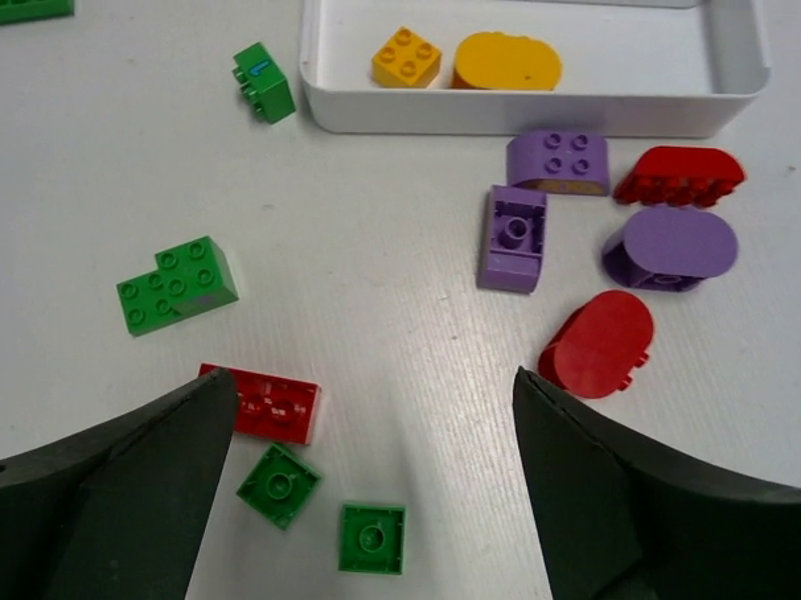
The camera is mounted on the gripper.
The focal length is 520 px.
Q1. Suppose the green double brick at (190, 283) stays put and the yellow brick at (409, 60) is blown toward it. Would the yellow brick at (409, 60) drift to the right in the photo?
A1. No

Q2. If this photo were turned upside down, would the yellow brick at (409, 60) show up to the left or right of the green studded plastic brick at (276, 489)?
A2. Left

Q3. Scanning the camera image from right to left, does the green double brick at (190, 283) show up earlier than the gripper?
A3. No

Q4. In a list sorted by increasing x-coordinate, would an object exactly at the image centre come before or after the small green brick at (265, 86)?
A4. After

